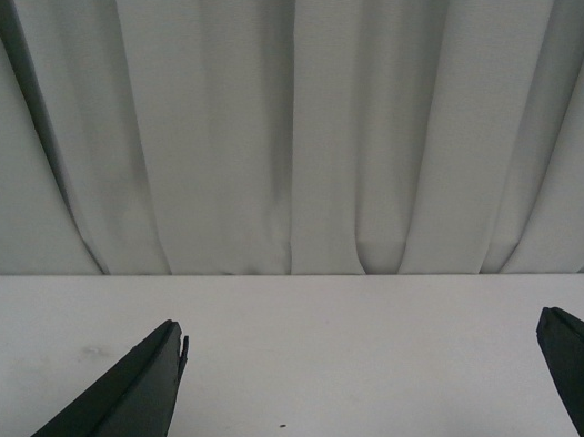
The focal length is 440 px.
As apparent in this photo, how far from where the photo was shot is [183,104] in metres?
0.40

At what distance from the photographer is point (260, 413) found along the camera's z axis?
0.38 metres

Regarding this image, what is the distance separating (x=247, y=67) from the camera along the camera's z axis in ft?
1.25

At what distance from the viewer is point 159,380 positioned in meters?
0.09

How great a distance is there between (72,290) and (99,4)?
32.6 cm

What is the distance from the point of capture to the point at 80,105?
1.355 ft

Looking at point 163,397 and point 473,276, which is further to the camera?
point 473,276

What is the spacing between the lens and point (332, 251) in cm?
50.9

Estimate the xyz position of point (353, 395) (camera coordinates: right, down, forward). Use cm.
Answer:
(5.5, 15.9, 39.2)

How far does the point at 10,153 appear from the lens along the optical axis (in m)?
0.45

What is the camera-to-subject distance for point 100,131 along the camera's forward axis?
431mm

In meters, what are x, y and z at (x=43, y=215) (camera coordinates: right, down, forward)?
(-0.275, -0.003, 0.496)

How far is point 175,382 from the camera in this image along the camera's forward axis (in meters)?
0.10

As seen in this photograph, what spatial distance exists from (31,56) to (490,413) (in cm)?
49.6

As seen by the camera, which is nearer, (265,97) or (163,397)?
(163,397)

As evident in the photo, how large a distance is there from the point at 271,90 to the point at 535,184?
0.965 feet

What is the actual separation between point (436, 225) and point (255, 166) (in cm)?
20.5

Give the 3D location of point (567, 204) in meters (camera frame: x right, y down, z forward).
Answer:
(0.293, -0.015, 0.457)

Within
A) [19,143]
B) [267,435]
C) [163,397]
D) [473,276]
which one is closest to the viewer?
[163,397]

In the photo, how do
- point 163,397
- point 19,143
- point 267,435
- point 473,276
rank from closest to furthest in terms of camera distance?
1. point 163,397
2. point 267,435
3. point 19,143
4. point 473,276

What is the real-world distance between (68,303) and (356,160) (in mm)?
366

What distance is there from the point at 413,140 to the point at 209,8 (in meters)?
0.22
